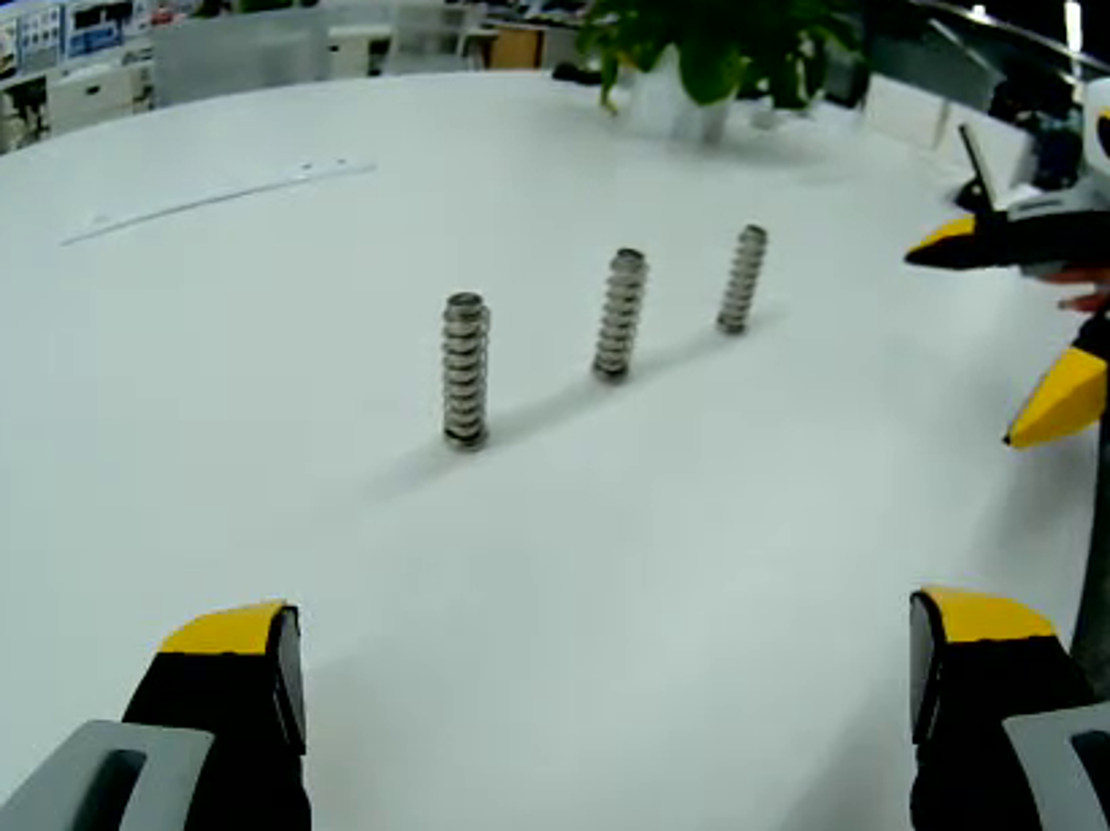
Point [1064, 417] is 6.2 centimeters above the table.
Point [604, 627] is 0.0 centimeters above the table.
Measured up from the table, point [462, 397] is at 2.5 centimeters.
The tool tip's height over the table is 3.9 centimeters.
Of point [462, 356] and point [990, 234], point [462, 356] is lower.
